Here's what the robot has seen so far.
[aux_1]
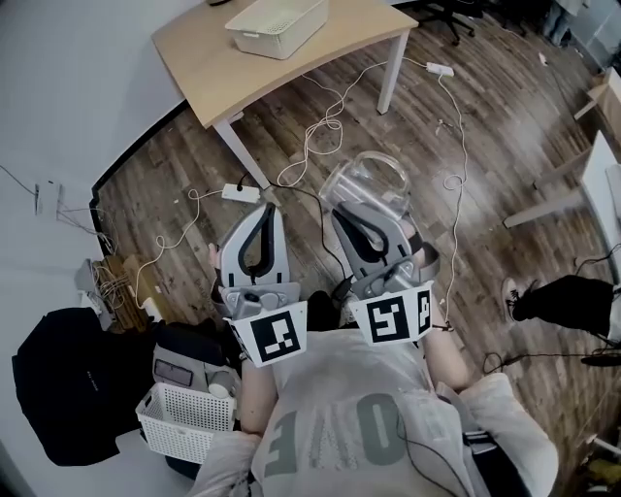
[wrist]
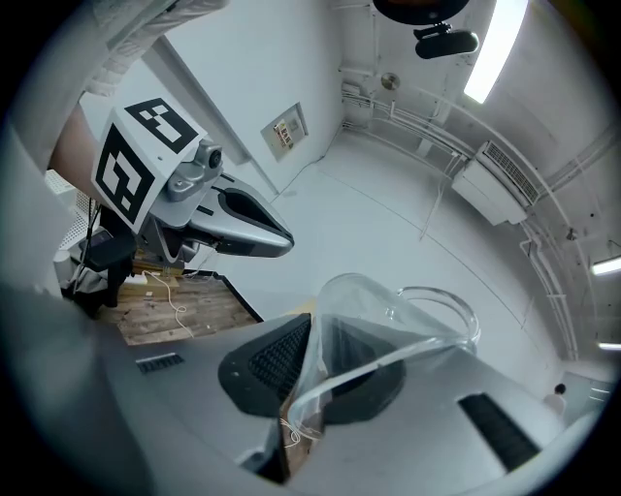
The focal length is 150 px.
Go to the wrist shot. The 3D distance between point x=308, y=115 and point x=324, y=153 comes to 0.69m.
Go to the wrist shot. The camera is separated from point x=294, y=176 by 1.87m.
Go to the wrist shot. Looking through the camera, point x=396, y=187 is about 1.70m away.
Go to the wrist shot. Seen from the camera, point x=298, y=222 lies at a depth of 1.86m.
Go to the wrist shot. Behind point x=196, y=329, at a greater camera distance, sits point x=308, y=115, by 0.42m.
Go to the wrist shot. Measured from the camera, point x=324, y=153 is 2.02m away.
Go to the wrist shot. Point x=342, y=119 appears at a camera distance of 1.79m.
